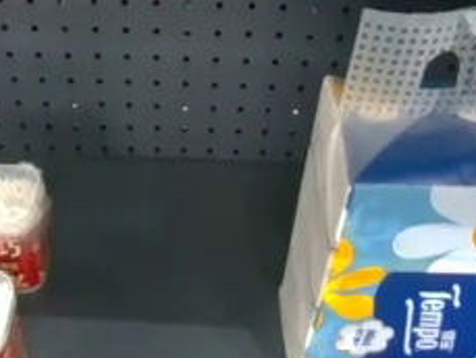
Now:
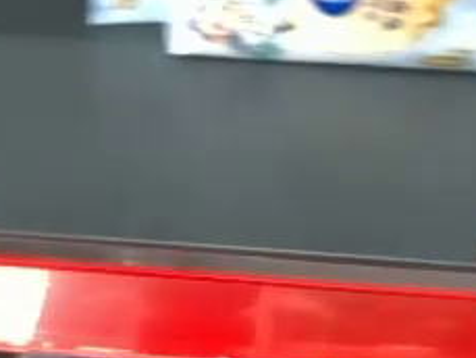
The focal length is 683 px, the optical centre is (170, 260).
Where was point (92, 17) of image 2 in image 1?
out of view
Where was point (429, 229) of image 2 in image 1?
out of view
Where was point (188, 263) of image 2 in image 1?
out of view
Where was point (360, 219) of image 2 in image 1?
out of view
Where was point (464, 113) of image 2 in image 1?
out of view
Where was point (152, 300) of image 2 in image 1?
out of view
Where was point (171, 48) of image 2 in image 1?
out of view
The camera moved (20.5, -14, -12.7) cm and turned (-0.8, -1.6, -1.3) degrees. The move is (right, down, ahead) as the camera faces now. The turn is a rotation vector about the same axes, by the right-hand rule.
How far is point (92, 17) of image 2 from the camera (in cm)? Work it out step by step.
Match in image 1: out of view, so can't triangulate
Depth ≈ 36.7 cm
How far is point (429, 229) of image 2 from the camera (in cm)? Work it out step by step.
Match in image 1: out of view, so can't triangulate
Depth ≈ 27.4 cm
